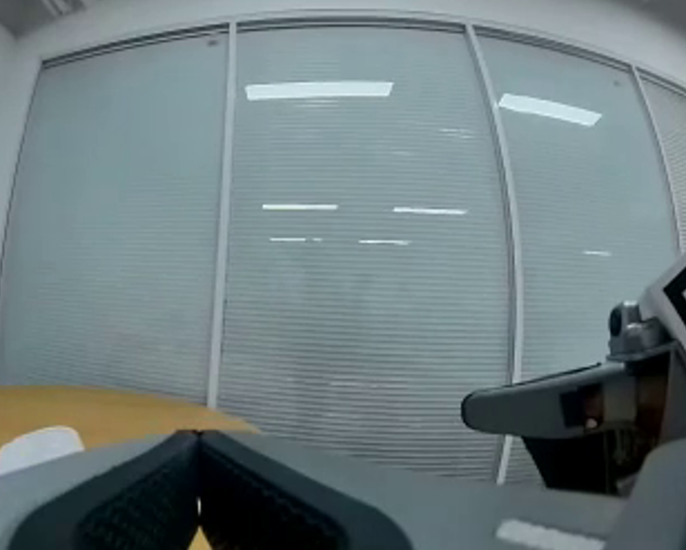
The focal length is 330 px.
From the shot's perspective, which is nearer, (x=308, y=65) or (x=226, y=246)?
(x=226, y=246)

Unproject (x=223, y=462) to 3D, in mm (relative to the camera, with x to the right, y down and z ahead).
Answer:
(-32, 57, 90)

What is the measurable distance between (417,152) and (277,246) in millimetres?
676

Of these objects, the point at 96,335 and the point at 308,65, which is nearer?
the point at 96,335

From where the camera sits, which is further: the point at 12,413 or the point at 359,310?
the point at 359,310

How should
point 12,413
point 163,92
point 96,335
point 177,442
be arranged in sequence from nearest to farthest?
point 177,442 < point 12,413 < point 96,335 < point 163,92

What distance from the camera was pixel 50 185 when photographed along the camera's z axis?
1.096 metres

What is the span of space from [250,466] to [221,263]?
1.168 m

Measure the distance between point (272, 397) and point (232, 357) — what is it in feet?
0.669

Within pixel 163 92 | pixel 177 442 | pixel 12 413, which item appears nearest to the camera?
pixel 177 442

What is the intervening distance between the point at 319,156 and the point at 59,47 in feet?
5.286

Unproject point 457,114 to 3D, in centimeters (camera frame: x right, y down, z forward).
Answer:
(51.8, -65.8, 143.9)

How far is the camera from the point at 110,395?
89.7 centimetres

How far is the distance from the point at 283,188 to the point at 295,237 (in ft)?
0.652

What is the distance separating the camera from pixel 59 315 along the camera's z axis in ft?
3.402

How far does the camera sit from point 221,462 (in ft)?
0.296

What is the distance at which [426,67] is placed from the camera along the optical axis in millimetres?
1457

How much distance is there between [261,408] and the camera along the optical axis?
1.144m

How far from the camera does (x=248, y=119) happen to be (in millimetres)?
1286

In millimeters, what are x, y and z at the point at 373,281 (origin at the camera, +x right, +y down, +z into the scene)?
(108, 24, 1273)

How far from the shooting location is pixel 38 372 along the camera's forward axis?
3.230ft

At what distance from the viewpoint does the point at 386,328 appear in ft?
4.131

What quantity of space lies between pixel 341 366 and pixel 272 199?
663mm
